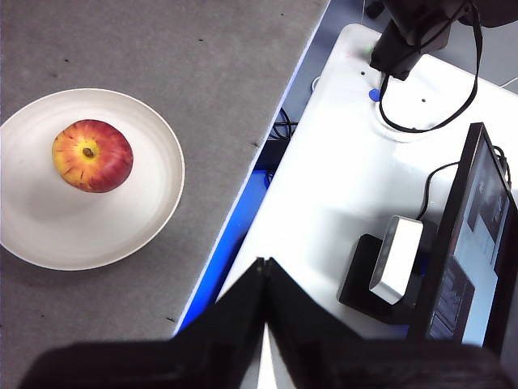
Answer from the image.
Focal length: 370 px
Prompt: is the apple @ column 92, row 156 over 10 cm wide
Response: No.

